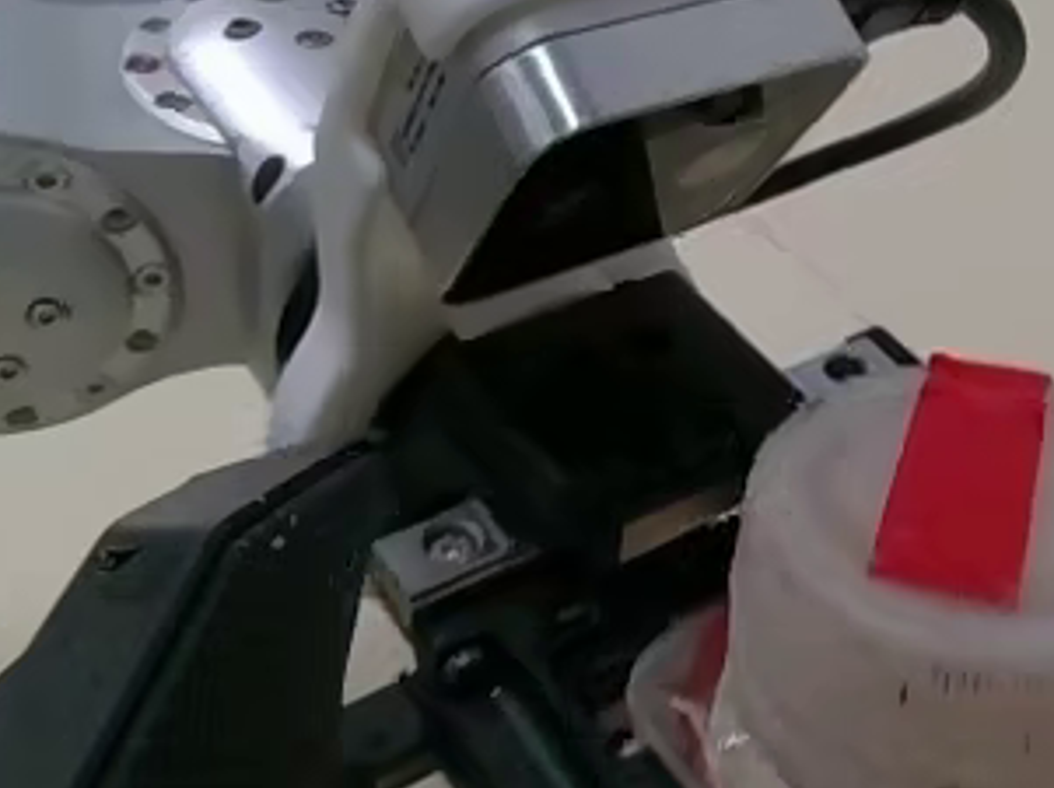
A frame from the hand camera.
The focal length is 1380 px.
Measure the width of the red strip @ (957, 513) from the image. I'd say 12mm.
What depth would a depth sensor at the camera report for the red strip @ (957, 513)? The camera is 113mm from the red strip @ (957, 513).
